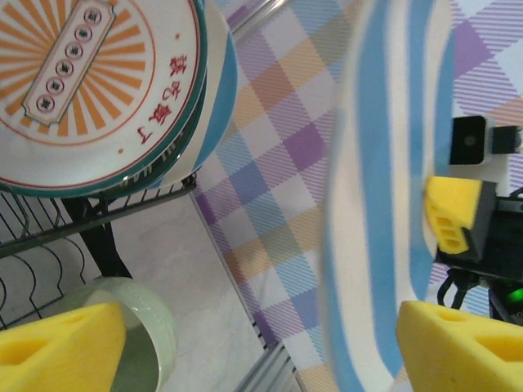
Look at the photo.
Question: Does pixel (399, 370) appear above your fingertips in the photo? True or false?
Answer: False.

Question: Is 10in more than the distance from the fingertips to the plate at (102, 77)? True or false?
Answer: True.

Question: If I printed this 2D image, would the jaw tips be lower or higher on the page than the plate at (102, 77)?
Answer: Lower.

